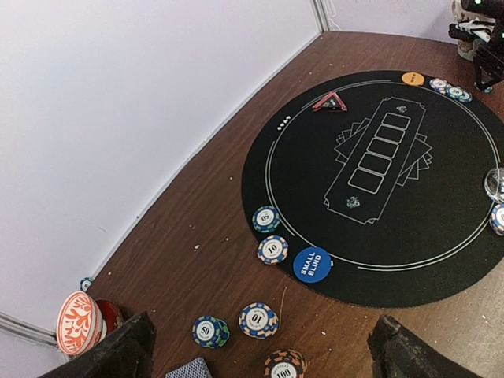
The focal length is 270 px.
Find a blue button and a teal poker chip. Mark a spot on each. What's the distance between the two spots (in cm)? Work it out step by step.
Blue button: pixel (312, 261), depth ≈ 32.3 cm
Teal poker chip: pixel (266, 216), depth ≈ 38.4 cm
Difference across the image ≈ 7.8 cm
Depth difference = 38.4 - 32.3 = 6.1 cm
Straight-line distance = √(difference across the image² + depth difference²) = √(7.8² + 6.1²) = 9.9 cm
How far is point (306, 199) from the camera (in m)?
0.386
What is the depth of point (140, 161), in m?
0.505
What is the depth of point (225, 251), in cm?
38.9
